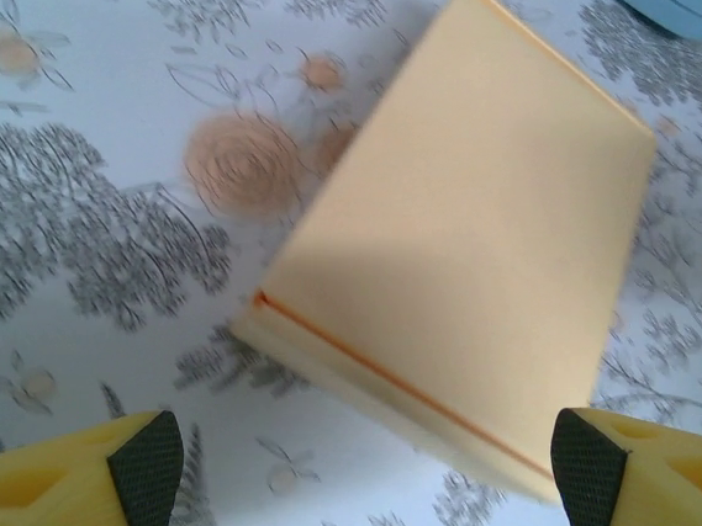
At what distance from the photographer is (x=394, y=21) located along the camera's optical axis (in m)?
0.21

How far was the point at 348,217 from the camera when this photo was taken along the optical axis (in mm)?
133

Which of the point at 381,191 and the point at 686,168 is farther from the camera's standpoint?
the point at 686,168

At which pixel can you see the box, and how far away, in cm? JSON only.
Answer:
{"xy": [478, 232], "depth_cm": 14.6}

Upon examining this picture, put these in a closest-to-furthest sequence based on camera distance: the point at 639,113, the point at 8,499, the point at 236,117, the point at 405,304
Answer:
the point at 8,499 < the point at 405,304 < the point at 236,117 < the point at 639,113

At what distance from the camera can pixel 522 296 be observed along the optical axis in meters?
0.15

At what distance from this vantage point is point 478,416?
132 mm

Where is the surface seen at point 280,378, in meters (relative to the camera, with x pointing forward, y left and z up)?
(0.155, 0.022, -0.037)

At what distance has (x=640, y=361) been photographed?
214 mm

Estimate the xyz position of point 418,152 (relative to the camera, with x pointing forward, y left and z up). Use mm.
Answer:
(147, -21, 34)

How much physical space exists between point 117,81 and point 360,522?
16.5 centimetres

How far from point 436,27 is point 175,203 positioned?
10.7cm

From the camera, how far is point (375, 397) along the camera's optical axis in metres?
0.12

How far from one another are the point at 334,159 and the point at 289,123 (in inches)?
0.85

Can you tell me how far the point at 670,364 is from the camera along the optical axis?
0.22 m

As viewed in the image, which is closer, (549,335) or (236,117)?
(549,335)

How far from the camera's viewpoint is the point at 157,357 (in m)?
0.14

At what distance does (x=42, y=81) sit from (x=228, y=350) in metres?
0.10
